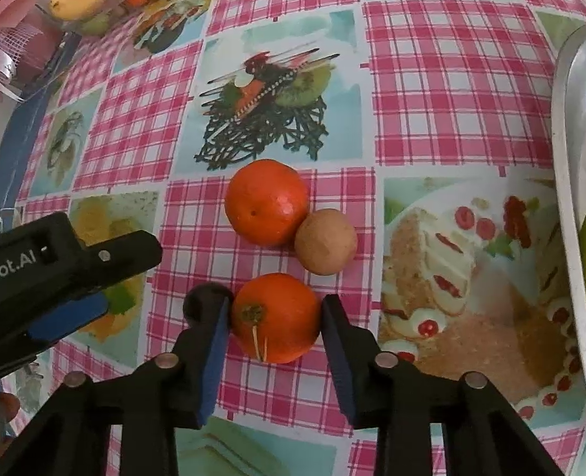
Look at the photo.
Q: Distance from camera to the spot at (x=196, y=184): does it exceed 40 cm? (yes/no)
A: No.
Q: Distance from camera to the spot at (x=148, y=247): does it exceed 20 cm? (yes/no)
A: No.
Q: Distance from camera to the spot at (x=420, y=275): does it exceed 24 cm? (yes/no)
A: No.
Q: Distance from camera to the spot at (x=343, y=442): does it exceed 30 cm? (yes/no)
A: No.
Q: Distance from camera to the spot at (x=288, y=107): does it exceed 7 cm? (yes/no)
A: Yes.
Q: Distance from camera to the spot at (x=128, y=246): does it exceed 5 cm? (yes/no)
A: Yes.
